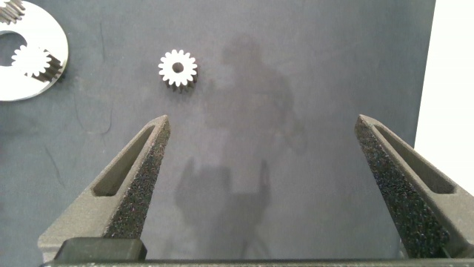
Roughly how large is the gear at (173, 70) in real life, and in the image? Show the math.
True size ≈ 4.9 cm
Endpoints: (160, 70), (197, 70)
Size in pixels = 197 − 160 = 37 px
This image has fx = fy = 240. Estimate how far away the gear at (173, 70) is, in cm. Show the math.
Distance = focal length × true size / size in pixels = 240 × 4.9 / 37 = 31.8 cm
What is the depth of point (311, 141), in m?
0.366
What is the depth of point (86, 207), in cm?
7.2
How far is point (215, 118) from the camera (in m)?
0.350
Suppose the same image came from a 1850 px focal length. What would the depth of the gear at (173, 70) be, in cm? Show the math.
Distance = focal length × true size / size in pixels = 1850 × 4.9 / 37 = 245.0 cm
